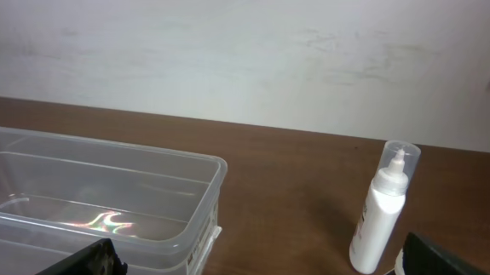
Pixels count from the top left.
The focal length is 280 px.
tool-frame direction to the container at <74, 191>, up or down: Down.
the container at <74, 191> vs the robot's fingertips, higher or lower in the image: Higher.
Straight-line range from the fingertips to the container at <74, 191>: 35.7 cm.
